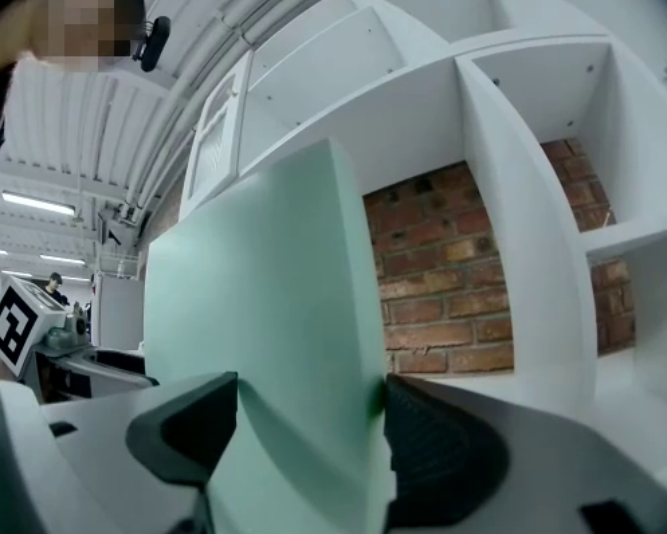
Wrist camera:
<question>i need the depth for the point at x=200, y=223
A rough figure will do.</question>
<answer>Around 11 cm</answer>
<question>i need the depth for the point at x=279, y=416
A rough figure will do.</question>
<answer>Around 8 cm</answer>
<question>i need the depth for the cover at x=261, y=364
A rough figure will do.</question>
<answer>Around 9 cm</answer>
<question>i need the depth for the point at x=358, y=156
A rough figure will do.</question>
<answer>Around 36 cm</answer>
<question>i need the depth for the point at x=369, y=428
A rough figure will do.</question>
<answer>Around 7 cm</answer>
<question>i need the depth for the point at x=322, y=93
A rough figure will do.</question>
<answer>Around 48 cm</answer>
